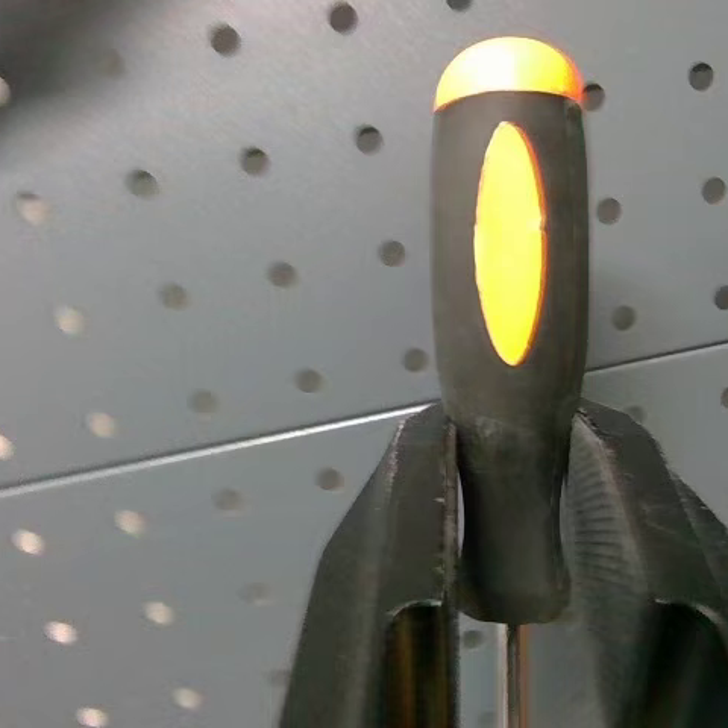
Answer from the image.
| the handle size along longest axis (cm) | 8.6 |
| camera-to-handle distance (cm) | 8.2 |
| the handle real width (cm) | 2.2 |
